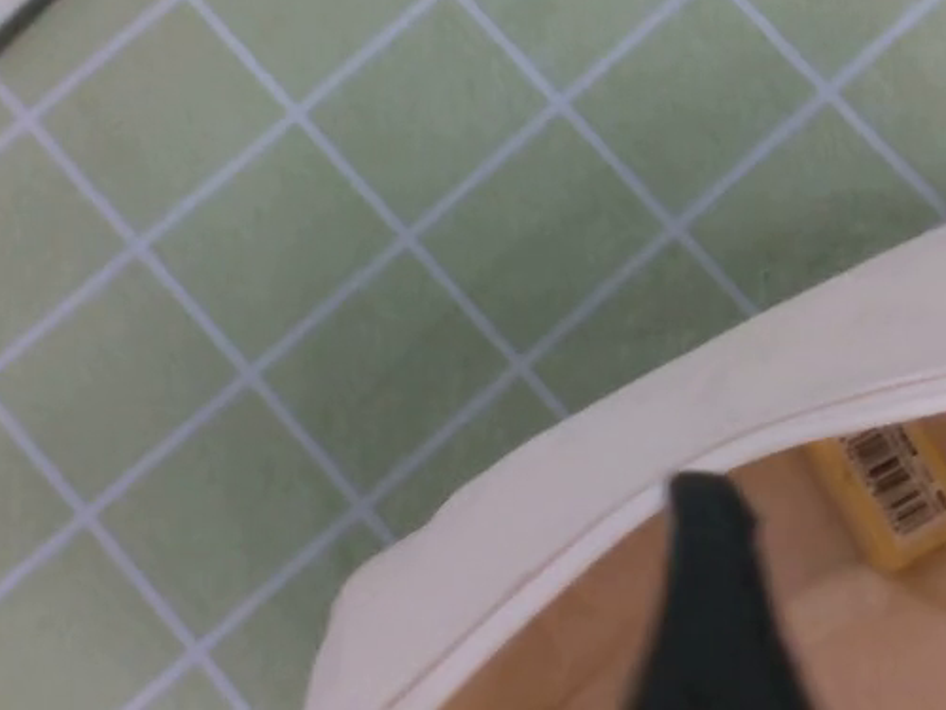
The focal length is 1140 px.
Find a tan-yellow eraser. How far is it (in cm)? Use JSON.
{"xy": [890, 491], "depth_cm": 27.4}
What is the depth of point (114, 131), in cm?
29.9
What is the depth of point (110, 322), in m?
0.293
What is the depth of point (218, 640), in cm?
28.3
